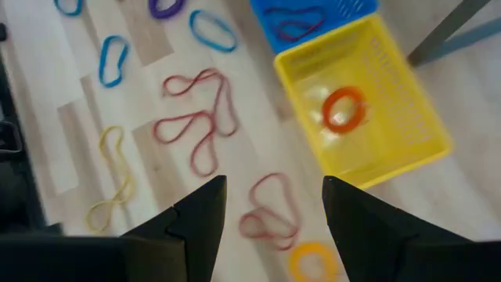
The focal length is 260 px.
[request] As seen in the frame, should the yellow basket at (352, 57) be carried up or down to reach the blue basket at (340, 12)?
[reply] Up.
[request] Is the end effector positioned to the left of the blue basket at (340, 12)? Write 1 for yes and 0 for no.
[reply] 1
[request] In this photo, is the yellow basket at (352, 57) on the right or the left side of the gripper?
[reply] Right.
